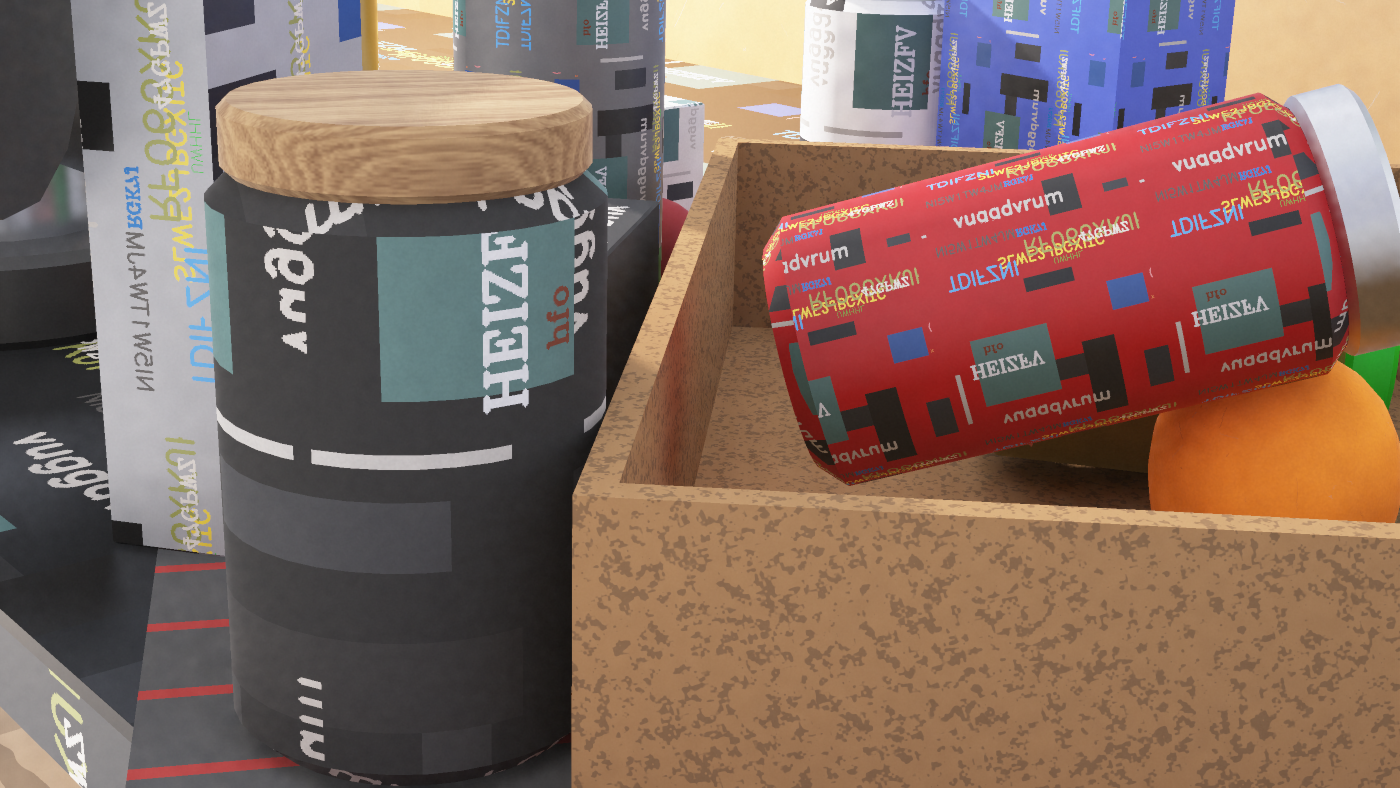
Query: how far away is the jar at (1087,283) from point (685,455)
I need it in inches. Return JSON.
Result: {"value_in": 5.5}
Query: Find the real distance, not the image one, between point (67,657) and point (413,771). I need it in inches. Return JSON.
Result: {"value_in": 4.4}
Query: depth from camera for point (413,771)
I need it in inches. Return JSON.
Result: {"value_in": 15.2}
